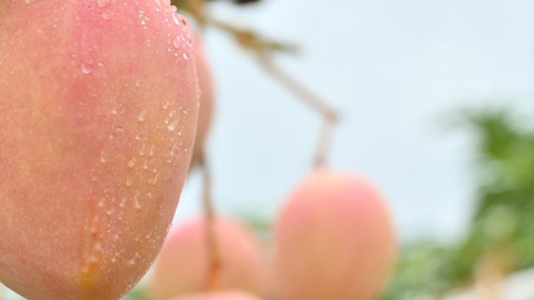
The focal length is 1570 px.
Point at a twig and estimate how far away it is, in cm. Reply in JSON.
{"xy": [288, 83], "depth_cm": 122.0}
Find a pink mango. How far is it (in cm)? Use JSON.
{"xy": [203, 100], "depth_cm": 101.9}
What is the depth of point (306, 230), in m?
1.268
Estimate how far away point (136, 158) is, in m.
0.694
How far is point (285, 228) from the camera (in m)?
1.291
